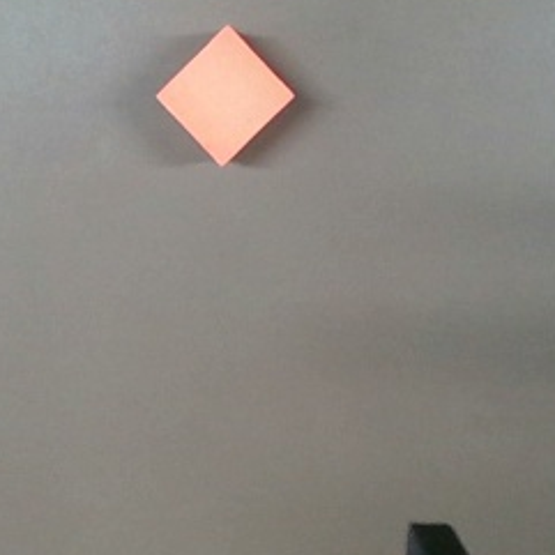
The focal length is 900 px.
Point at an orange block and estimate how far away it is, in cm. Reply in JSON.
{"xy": [226, 95], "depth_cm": 54.2}
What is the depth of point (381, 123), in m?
0.597
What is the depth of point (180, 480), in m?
0.646
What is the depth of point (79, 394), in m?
0.640
